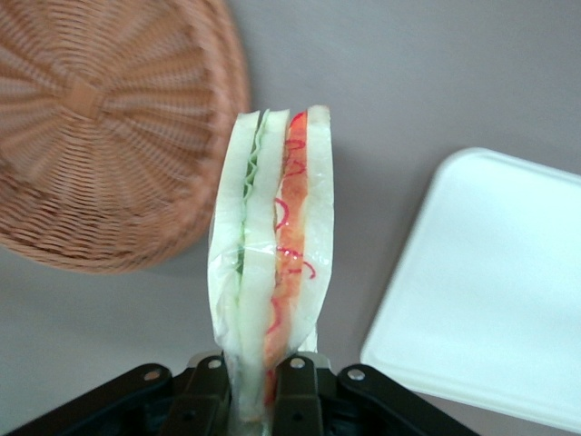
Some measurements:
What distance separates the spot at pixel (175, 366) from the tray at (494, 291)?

roughly 14.4 inches

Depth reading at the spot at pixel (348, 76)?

That's 11.6 inches.

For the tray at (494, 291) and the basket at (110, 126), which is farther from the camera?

The tray is more distant.

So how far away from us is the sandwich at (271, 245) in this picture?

Close to 5.1 inches.

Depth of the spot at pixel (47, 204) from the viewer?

Its depth is about 13.1 inches.

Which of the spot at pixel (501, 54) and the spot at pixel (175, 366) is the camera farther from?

My answer is the spot at pixel (175, 366).

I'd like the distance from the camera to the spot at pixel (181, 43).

I'd estimate 11.0 inches.

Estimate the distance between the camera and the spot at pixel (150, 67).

Roughly 11.2 inches from the viewpoint.

